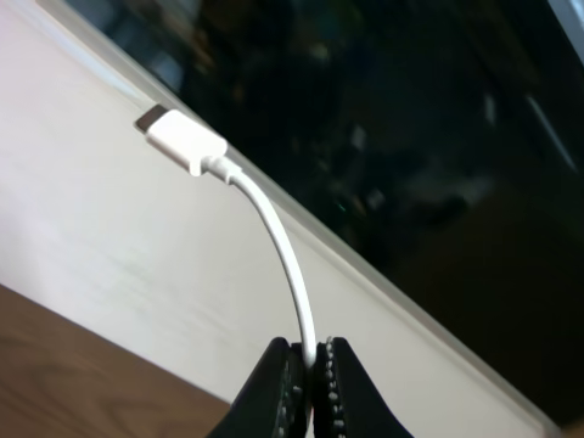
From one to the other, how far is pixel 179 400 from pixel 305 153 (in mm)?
483

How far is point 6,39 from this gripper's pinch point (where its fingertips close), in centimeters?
54.8

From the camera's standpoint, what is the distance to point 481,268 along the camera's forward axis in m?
0.828

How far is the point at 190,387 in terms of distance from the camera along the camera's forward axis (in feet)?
2.368

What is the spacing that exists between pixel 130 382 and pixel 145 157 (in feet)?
1.200

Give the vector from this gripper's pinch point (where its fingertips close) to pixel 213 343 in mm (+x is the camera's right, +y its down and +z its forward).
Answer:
(-138, 181, 593)

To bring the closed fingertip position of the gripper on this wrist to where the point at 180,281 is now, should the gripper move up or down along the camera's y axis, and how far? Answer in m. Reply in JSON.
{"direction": "down", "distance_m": 0.064}

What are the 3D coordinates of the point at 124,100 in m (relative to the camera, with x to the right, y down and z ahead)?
(-0.208, -0.148, 0.502)

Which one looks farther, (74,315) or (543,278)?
(543,278)

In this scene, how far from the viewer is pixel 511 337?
90.1 centimetres

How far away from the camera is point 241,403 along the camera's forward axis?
0.064 meters

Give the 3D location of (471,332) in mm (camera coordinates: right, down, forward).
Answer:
(413, 262, 887)

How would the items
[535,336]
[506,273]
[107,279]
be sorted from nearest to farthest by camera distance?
1. [107,279]
2. [506,273]
3. [535,336]

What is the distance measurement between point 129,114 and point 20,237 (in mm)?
246

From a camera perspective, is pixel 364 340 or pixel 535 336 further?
pixel 535 336

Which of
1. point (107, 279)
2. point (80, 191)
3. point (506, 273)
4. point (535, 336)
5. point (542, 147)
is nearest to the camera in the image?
point (80, 191)

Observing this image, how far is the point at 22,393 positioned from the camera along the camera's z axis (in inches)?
20.51

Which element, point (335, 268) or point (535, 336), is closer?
point (335, 268)

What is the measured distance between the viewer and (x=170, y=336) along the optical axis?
26.50 inches

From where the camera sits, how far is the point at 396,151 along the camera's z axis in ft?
2.376

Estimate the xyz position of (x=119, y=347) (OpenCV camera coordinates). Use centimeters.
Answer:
(-28.7, 21.4, 67.1)

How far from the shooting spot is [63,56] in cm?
47.5

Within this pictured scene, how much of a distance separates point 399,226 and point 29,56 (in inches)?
25.21

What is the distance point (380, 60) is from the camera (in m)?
0.663

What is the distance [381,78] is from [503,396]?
2.417ft

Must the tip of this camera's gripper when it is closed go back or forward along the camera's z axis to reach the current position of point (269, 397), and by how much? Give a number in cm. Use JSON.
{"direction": "back", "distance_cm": 3.0}

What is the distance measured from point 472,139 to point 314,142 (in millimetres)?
299
